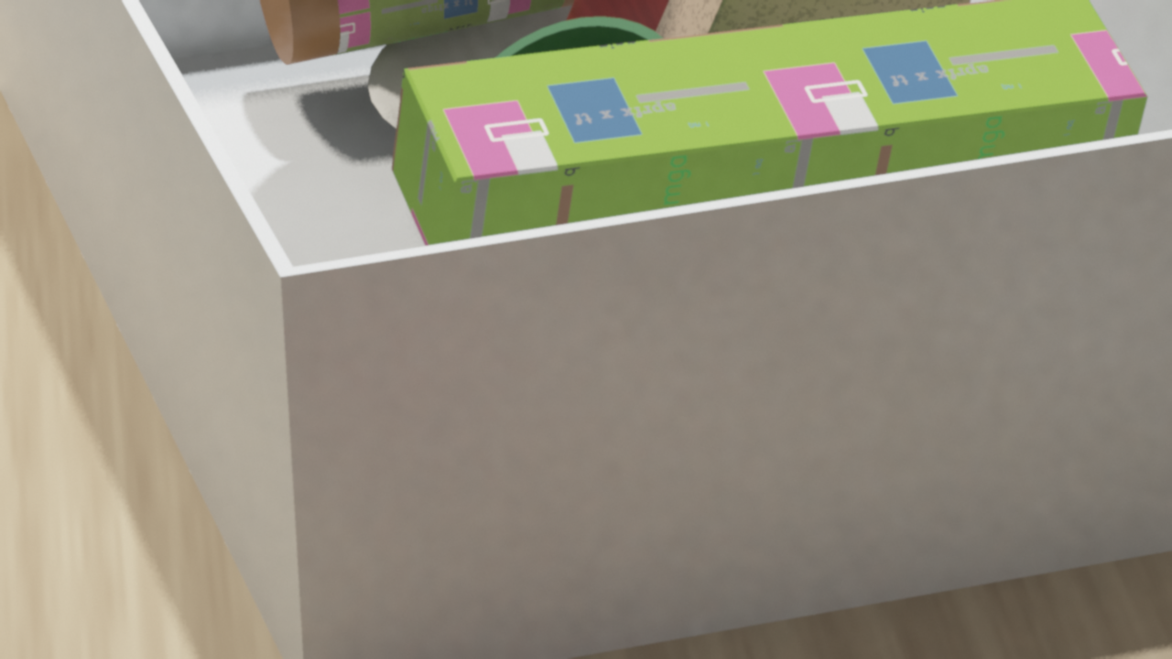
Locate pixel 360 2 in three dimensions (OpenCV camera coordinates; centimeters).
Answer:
(-6.9, -10.0, 153.4)

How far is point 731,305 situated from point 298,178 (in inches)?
12.27

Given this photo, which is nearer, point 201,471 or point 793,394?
point 793,394

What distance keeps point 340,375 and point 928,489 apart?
16.4 centimetres

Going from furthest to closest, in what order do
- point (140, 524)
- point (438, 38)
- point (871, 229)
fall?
point (438, 38), point (140, 524), point (871, 229)

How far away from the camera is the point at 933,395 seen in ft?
4.19

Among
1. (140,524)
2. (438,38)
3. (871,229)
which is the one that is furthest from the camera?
(438,38)

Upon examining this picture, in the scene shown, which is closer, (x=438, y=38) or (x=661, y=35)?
(x=661, y=35)

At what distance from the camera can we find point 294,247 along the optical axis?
1487 mm

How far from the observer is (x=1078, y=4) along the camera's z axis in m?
1.33

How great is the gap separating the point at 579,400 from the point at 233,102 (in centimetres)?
36.4

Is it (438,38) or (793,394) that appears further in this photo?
(438,38)

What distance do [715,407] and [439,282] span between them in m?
0.08

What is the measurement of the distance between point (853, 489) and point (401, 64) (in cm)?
32.7

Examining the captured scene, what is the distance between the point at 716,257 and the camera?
124.0 centimetres

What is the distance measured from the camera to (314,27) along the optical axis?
5.033 feet

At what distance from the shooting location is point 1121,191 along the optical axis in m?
1.27

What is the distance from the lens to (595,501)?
126.0cm

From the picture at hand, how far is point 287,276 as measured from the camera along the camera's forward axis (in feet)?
3.96

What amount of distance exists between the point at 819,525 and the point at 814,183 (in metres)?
0.09

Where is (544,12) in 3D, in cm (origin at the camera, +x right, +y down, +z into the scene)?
(-1.3, -10.1, 159.7)

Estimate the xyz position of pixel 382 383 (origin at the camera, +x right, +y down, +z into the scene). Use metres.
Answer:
(-0.050, 0.013, 1.227)

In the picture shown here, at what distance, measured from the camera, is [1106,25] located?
1.48 meters
